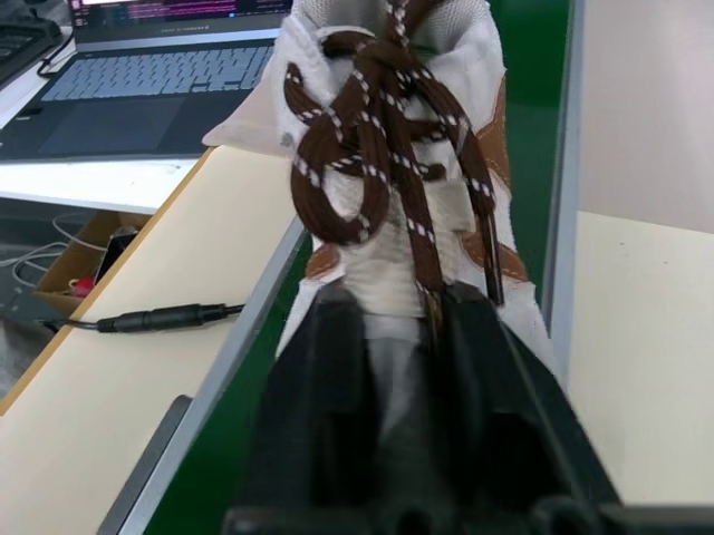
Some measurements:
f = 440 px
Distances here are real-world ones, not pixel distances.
Q1. Please compute the straight-line distance between the spot at <360, 243> and the spot at <708, 343>. Reply in plain English.
A1. Roughly 186 mm in a straight line.

Q2. Please compute the straight-line distance between the spot at <703, 81> and the spot at <302, 88>. Reply in plain English.
A2. Roughly 336 mm in a straight line.

Q3. Please compute the straight-line distance between the spot at <667, 132> and the spot at <387, 172>. Reply in plain English.
A3. Roughly 275 mm in a straight line.

Q4. What is the depth value of the spot at <667, 132>? Reply in plain English.
A4. That's 269 mm.

